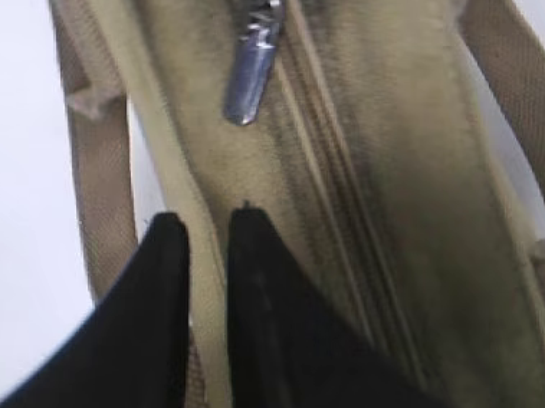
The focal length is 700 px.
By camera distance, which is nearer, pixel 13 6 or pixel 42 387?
pixel 42 387

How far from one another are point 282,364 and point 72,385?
0.86 inches

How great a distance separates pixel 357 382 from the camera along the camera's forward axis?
7.5 centimetres

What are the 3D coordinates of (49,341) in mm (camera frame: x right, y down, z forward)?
(-113, 69, 360)

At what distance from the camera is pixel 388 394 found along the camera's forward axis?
0.240 feet

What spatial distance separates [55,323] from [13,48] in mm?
148

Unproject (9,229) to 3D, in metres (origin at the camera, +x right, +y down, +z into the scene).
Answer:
(-0.138, 0.013, 0.365)

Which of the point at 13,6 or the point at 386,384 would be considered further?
the point at 13,6

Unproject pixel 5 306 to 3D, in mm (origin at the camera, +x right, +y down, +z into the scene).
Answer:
(-137, 53, 361)

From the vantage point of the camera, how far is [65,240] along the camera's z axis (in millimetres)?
365

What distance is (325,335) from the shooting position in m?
0.08

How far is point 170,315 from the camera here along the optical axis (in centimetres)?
9.1

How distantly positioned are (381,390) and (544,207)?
1.005 ft

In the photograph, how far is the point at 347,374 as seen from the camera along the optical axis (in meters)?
0.08

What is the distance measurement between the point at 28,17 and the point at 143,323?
32.8 cm

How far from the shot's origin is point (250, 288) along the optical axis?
0.311 feet

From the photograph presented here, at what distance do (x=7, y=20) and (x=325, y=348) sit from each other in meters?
0.34

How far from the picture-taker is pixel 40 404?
0.07 m

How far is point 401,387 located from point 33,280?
31.9 cm

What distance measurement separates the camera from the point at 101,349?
80 millimetres
